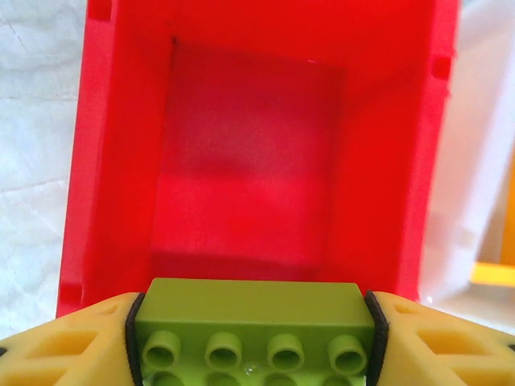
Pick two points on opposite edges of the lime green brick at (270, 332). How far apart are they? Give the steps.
Real span ≈ 6.0 cm
Endpoints: (133, 332), (376, 332)
Apparent span = 376 - 133 = 243 px
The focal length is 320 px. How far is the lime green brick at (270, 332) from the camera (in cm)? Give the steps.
Distance from the camera = focal length * real span / apparent span = 320 * 6.0 / 243 = 7.9 cm
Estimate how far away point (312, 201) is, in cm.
18.2
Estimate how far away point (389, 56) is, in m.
0.131
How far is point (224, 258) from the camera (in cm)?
18.1
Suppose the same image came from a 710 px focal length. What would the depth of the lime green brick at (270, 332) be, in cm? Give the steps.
Distance from the camera = focal length * real span / apparent span = 710 * 6.0 / 243 = 17.5 cm
